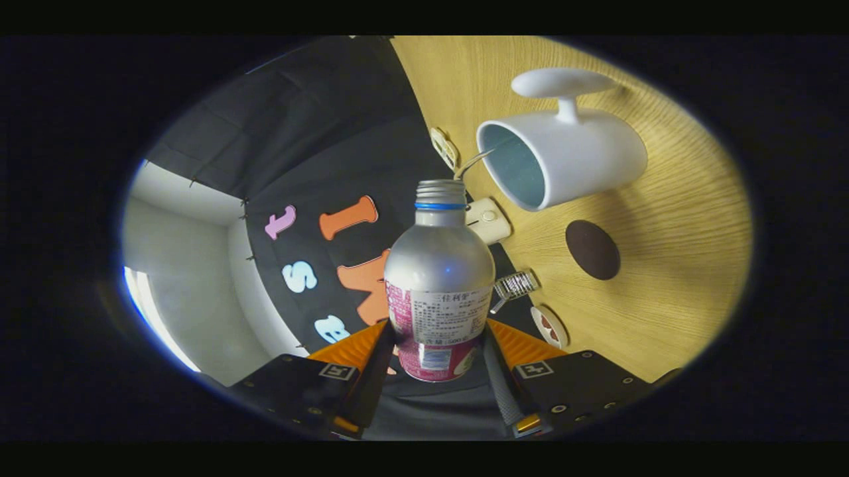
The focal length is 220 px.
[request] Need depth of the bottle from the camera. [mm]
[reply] Approximately 97 mm.
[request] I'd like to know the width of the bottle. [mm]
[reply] Approximately 57 mm.
